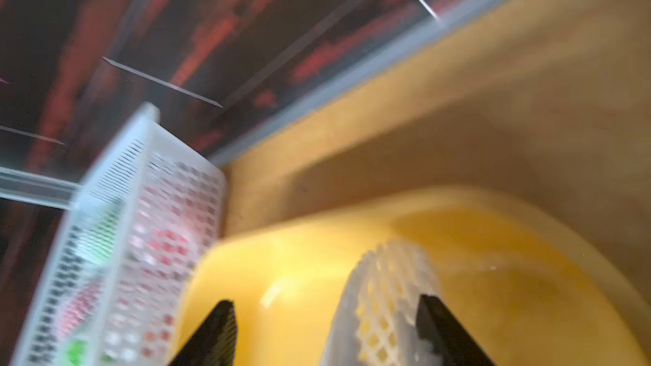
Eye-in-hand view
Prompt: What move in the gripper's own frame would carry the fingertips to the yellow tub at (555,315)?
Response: About 89 millimetres to the right, 23 millimetres down and 17 millimetres forward.

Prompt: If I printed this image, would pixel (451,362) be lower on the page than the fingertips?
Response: Yes.

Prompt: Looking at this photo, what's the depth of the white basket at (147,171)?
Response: 274 millimetres.

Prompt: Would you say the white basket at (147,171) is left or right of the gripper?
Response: The answer is left.

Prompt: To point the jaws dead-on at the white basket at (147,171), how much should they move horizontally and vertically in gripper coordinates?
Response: The sideways and vertical offset from the gripper's axis to the white basket at (147,171) is 153 millimetres to the left and 60 millimetres down.

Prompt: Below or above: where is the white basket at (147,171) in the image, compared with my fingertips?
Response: The white basket at (147,171) appears above the fingertips in the image.

